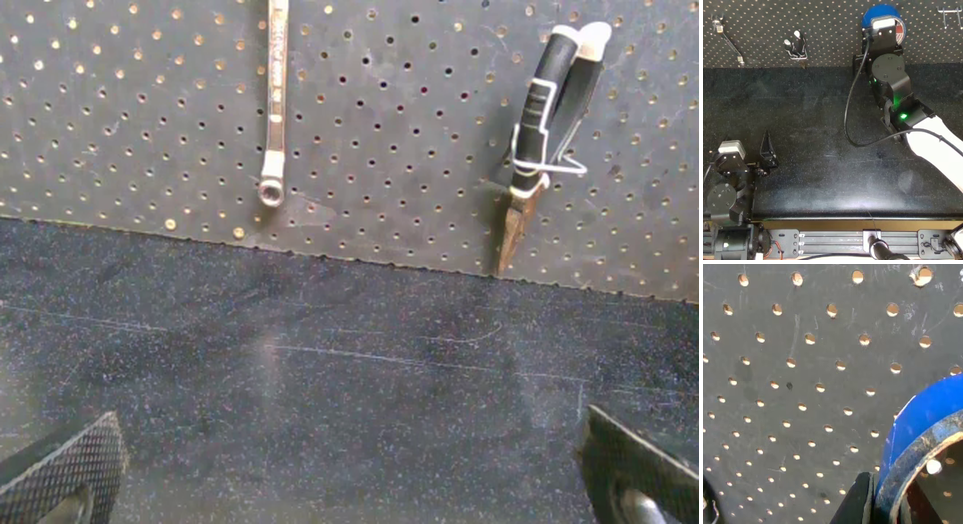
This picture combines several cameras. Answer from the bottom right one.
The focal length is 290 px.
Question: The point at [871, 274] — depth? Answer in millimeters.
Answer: Around 111mm.

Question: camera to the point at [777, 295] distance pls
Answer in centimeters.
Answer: Roughly 13.2cm.

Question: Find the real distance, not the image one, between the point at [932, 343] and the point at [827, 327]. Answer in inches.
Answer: That's roughly 1.8in.

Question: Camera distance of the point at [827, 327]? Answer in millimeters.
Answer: 132mm from the camera.

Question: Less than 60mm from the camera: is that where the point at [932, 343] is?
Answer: Nope

